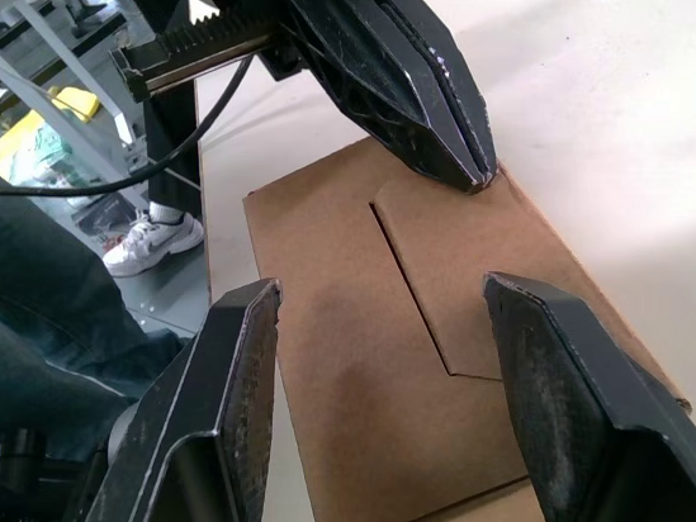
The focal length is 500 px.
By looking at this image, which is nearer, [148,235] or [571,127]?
[571,127]

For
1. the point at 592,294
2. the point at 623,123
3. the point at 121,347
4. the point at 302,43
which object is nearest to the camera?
the point at 592,294

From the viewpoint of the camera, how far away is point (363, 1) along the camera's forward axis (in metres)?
0.125

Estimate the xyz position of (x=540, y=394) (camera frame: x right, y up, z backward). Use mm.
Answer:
(28, -20, -72)

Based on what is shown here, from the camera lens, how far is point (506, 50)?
9.67 inches

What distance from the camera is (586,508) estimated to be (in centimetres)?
6.1

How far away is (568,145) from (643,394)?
16.0 cm

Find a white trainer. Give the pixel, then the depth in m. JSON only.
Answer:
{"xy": [148, 241], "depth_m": 1.276}

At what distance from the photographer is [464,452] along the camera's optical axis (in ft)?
0.280

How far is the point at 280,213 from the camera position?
136 millimetres

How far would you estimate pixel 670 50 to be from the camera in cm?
20.7

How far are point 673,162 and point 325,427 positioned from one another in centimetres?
15.8

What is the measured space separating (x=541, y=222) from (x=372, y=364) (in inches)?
1.89

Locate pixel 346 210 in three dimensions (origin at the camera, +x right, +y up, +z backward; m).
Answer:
(-0.001, 0.013, -0.128)

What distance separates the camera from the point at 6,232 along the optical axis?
2.063 feet

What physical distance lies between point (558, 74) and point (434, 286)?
16.3cm

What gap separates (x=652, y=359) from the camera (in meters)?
0.083
